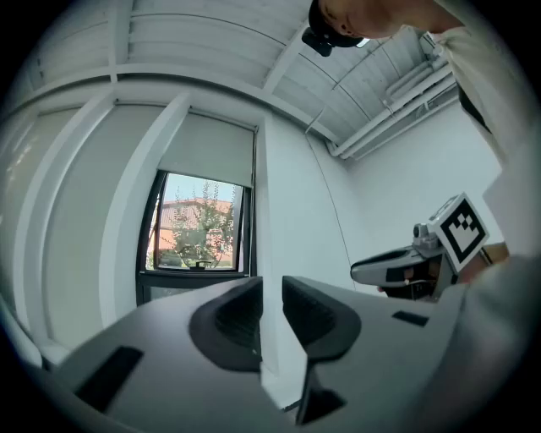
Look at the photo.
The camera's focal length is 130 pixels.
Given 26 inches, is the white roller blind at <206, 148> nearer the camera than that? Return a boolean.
False

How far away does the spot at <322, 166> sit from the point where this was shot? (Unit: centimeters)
About 131.5 centimeters.

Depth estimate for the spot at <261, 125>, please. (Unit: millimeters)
1145 millimeters or so.

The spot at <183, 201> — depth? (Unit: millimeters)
Maybe 898 millimeters.

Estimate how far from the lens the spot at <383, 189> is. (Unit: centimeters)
It's 128.3 centimeters away.

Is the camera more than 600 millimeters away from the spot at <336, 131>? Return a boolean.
True

